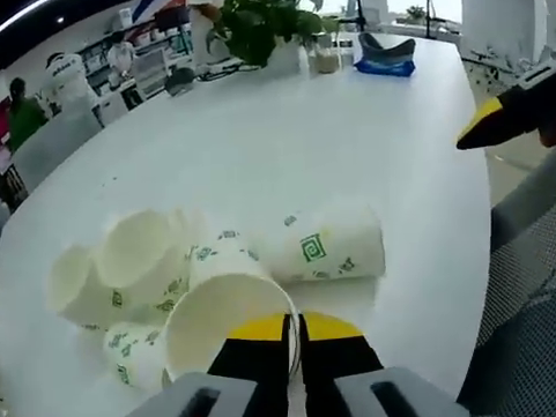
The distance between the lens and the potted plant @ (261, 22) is 0.502 m.
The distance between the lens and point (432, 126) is 0.338 m.
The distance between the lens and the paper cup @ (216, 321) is 0.124 m.
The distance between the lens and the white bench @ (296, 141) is 0.371 m.
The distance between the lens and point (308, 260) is 0.169 m.
